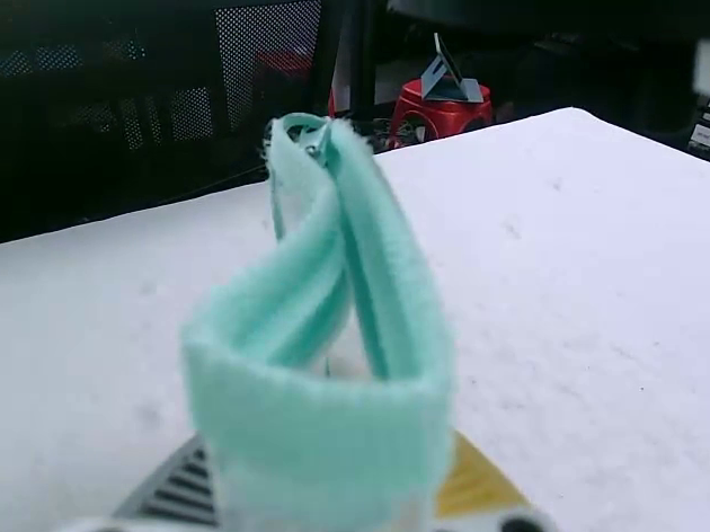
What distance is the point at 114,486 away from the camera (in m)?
0.266

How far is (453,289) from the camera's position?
0.396 meters

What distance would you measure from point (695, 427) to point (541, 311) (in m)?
0.117

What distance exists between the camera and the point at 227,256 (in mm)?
426

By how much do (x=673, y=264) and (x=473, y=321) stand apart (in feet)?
0.632

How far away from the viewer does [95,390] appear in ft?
1.032

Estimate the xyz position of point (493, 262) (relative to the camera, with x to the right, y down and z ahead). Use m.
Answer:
(0.115, -0.003, 0.425)

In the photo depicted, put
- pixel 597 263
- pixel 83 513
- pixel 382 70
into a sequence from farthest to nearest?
pixel 382 70 → pixel 597 263 → pixel 83 513

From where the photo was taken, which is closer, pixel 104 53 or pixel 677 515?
pixel 677 515

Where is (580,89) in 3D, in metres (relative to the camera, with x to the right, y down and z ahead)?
(0.592, -0.462, 1.343)

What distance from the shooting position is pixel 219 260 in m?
0.421

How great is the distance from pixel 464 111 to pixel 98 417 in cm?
149.3

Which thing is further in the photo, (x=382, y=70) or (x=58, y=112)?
(x=382, y=70)

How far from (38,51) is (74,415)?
335 millimetres

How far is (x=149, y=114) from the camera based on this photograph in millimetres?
562

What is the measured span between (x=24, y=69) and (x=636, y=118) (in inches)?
48.76

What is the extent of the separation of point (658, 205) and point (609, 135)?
168 millimetres

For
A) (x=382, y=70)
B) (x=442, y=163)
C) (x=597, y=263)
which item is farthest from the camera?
(x=382, y=70)

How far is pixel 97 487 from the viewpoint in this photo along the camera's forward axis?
265 millimetres

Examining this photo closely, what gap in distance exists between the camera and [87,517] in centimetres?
25.2

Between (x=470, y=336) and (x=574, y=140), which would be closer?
(x=470, y=336)

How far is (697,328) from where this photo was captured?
363 millimetres

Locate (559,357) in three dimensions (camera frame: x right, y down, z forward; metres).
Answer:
(0.136, 0.061, 0.340)
